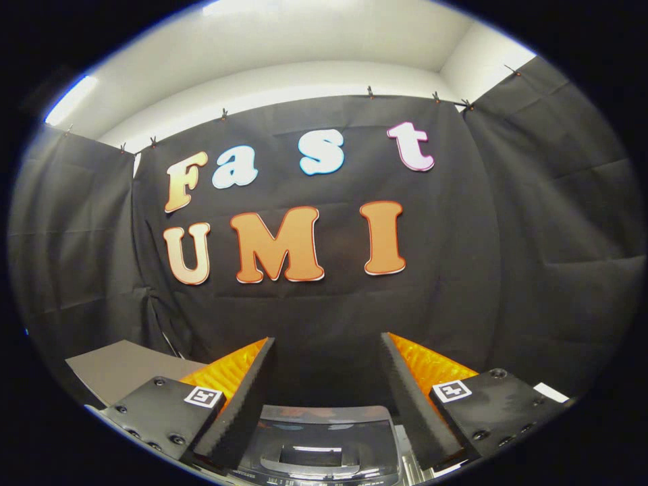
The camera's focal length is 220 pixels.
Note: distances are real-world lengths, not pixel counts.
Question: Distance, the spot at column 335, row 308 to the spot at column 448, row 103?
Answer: roughly 147.5 centimeters

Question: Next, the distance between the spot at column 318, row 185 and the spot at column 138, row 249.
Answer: roughly 115.7 centimeters

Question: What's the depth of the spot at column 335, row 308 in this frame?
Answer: roughly 89.9 centimeters

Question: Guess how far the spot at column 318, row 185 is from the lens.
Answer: roughly 92.4 centimeters

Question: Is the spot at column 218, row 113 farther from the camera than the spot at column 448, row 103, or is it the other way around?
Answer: the spot at column 218, row 113

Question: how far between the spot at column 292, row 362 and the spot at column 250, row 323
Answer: roughly 30.7 centimeters

